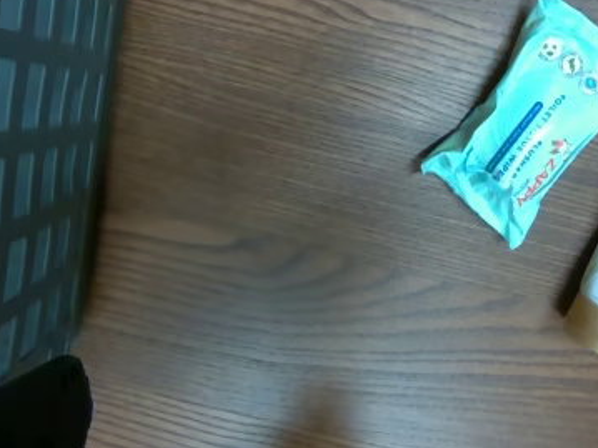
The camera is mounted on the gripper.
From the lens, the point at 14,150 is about 0.222 m away.
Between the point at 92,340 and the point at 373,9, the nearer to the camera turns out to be the point at 373,9.
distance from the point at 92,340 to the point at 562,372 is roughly 0.314 m
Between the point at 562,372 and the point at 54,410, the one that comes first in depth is the point at 54,410.
